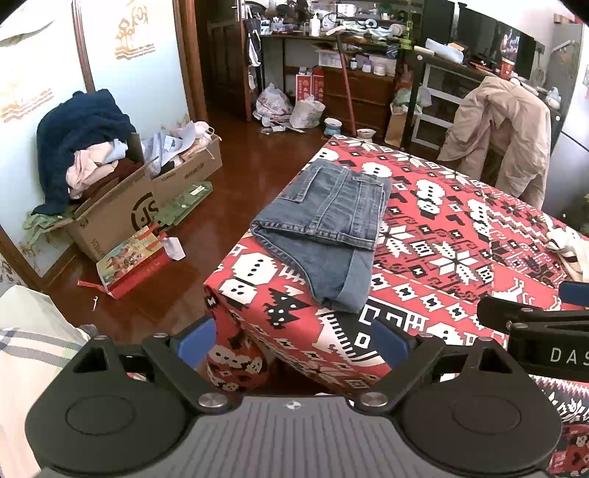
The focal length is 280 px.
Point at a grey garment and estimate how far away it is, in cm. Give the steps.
Pixel: (322, 224)
Endpoints: (260, 213), (374, 249)
Size in the image = √((374 - 260)² + (249 - 213)²) = 120 px
Physical size ≈ 18.5 cm
Depth = focal length × physical size / size in the image = 280 × 18.5 / 120 = 43.2 cm
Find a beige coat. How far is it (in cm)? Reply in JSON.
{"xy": [500, 117], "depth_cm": 82.3}
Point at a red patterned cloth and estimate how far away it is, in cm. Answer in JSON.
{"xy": [455, 239], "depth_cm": 45.0}
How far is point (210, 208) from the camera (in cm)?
129.0
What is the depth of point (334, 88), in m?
1.620
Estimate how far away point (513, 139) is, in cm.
82.5
